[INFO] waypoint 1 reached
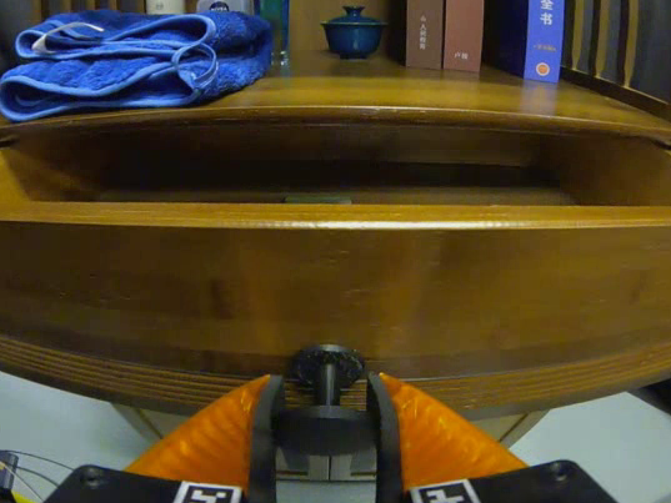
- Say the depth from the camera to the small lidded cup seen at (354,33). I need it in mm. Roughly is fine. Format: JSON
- {"answer_mm": 363}
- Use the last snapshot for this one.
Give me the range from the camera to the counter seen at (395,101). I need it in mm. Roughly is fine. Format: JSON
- {"answer_mm": 214}
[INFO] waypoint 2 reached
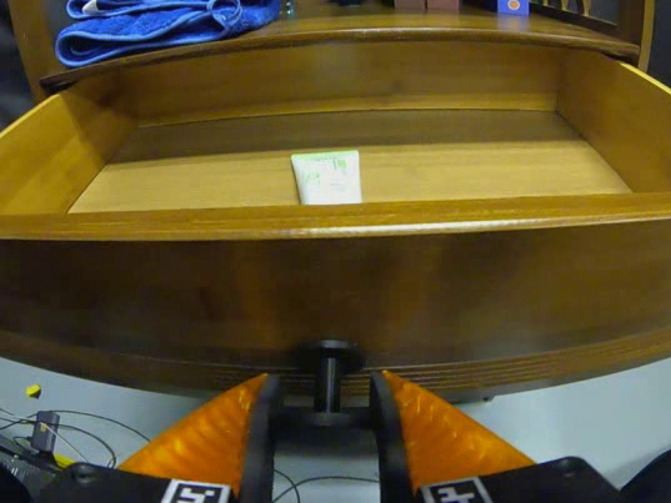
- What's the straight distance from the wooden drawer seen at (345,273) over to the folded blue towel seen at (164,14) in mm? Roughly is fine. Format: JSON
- {"answer_mm": 280}
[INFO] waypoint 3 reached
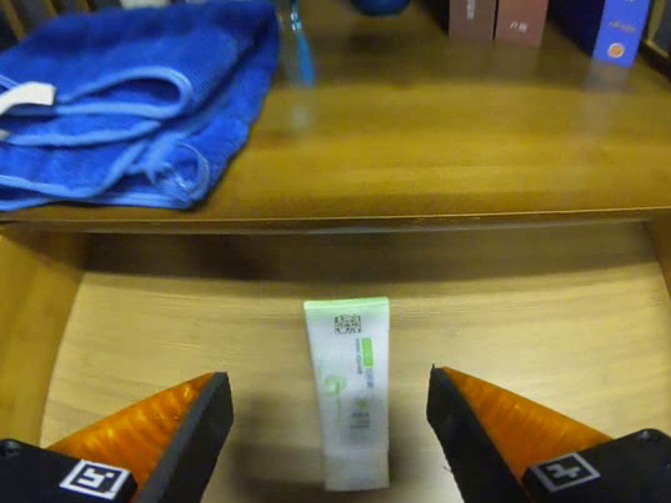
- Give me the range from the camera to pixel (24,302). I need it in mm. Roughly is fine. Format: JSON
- {"answer_mm": 232}
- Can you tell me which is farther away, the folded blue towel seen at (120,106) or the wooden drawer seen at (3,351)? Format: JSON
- {"answer": "wooden drawer"}
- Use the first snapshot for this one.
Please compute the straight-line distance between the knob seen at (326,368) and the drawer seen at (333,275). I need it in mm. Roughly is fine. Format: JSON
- {"answer_mm": 41}
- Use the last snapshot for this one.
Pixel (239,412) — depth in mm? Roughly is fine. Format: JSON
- {"answer_mm": 241}
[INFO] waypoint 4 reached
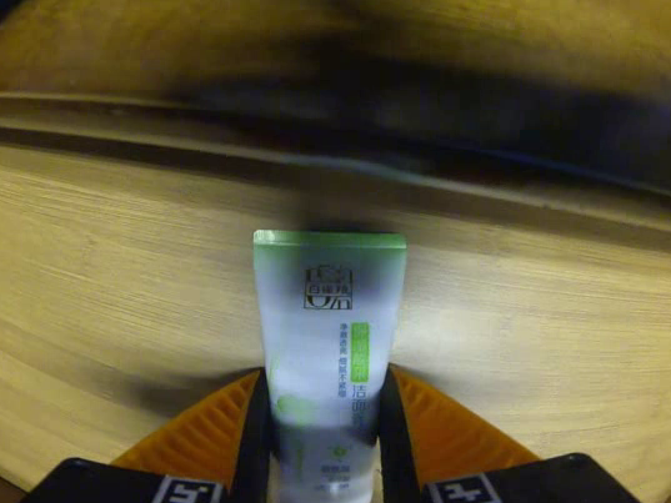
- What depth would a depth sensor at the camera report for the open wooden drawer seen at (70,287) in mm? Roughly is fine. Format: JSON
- {"answer_mm": 150}
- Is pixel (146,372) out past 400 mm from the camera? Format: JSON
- {"answer": false}
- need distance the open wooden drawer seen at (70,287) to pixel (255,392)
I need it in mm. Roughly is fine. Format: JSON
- {"answer_mm": 96}
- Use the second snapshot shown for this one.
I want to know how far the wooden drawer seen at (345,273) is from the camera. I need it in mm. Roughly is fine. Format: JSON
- {"answer_mm": 119}
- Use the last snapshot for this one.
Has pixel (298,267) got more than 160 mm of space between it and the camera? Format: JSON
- {"answer": false}
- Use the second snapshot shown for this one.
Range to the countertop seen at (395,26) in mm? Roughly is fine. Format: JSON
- {"answer_mm": 247}
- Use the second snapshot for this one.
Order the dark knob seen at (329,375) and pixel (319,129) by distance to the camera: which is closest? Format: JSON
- {"answer": "dark knob seen at (329,375)"}
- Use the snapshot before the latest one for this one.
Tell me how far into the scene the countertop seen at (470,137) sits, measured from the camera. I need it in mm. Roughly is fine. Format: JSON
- {"answer_mm": 193}
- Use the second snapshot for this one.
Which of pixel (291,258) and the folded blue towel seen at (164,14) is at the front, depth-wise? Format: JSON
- {"answer": "pixel (291,258)"}
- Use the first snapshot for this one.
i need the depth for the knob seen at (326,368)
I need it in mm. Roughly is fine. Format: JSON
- {"answer_mm": 138}
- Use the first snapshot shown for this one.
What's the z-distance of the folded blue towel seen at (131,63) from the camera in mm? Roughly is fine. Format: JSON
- {"answer_mm": 194}
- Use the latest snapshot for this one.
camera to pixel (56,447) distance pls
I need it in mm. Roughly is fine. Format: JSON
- {"answer_mm": 146}
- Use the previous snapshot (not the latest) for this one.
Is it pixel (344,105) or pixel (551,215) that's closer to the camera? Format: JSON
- {"answer": "pixel (551,215)"}
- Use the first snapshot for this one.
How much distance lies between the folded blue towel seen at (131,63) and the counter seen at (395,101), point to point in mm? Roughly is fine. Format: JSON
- {"answer_mm": 158}
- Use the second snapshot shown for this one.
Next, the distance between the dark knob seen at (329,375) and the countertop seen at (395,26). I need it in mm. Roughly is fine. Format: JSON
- {"answer_mm": 260}
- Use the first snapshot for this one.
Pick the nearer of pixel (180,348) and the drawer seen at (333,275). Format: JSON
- {"answer": "drawer seen at (333,275)"}
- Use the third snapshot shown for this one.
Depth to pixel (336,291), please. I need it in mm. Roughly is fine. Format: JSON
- {"answer_mm": 281}
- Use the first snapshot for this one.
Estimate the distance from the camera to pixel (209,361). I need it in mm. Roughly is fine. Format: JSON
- {"answer_mm": 150}
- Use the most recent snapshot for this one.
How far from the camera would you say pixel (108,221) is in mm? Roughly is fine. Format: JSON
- {"answer_mm": 152}
